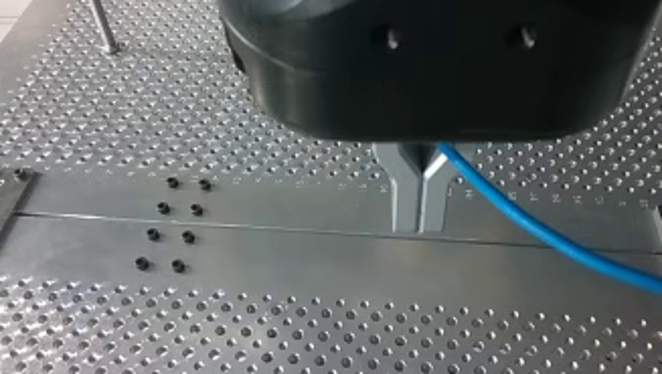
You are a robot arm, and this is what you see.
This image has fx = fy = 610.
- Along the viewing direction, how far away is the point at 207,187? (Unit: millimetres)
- 584 mm
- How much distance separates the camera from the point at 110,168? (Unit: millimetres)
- 603 mm
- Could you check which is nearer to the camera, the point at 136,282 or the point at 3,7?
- The point at 136,282
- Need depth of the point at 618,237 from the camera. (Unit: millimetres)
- 530 mm
